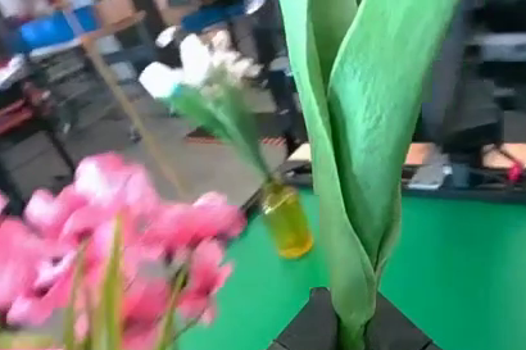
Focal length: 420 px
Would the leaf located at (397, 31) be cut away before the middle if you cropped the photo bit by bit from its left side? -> no
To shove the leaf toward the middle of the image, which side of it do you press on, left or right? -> right
